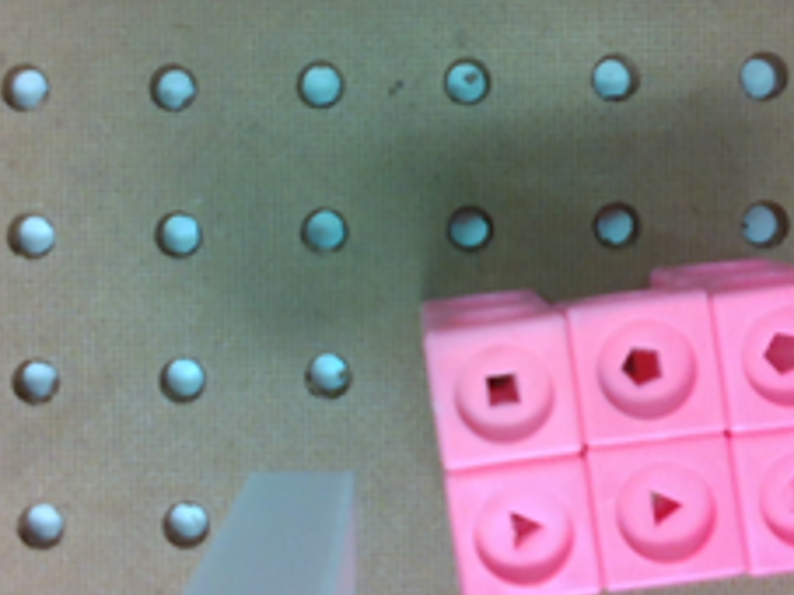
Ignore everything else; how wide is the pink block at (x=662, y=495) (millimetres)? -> Around 19 millimeters.
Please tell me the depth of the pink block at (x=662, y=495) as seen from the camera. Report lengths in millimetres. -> Around 148 millimeters.
